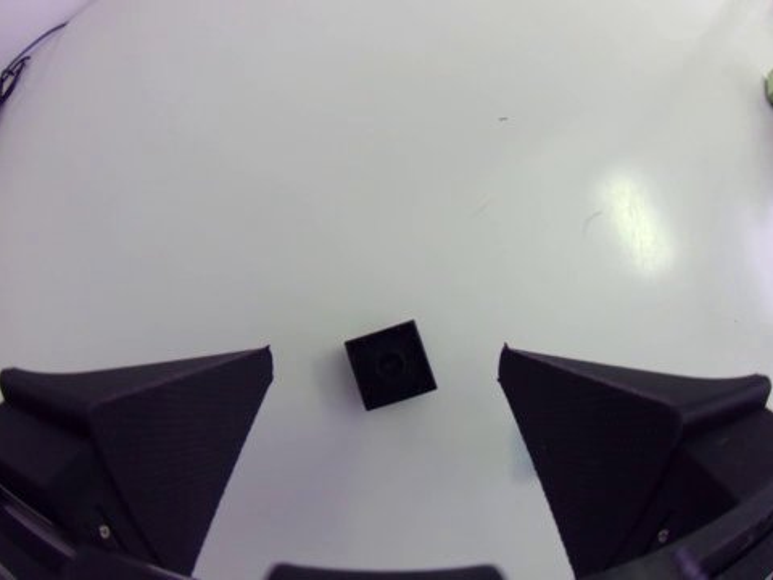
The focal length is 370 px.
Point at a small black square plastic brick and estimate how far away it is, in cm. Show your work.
Position in the image: (387, 353)
Edges: (379, 330), (401, 399)
Size in pixels = √((401 − 379)² + (399 − 330)²) = 72 px
Real size ≈ 3.1 cm
Distance = focal length × real size / size in pixels = 370 × 3.1 / 72 = 15.9 cm
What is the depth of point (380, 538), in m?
0.148
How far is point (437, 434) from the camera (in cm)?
16.0
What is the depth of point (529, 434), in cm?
8.8
